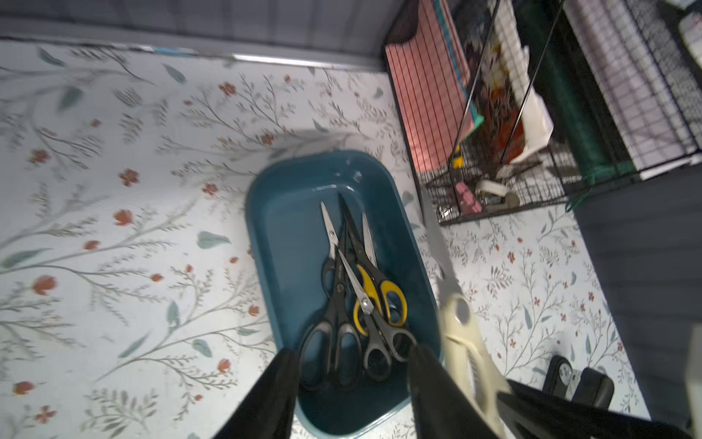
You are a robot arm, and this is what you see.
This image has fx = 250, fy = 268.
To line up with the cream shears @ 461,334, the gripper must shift right.
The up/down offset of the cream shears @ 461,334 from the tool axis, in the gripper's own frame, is 3 centimeters down.
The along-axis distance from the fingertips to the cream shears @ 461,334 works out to 4 centimeters.
